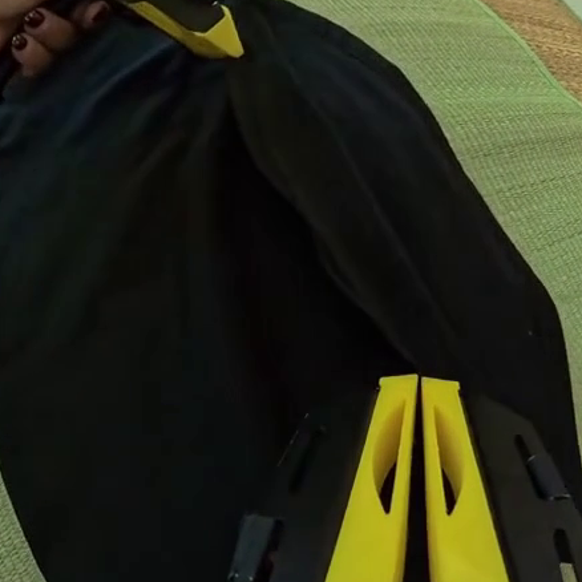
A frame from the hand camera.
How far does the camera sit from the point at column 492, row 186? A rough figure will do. 10 in.
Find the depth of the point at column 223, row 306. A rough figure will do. 8 in.
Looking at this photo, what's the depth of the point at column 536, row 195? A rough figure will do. 10 in.
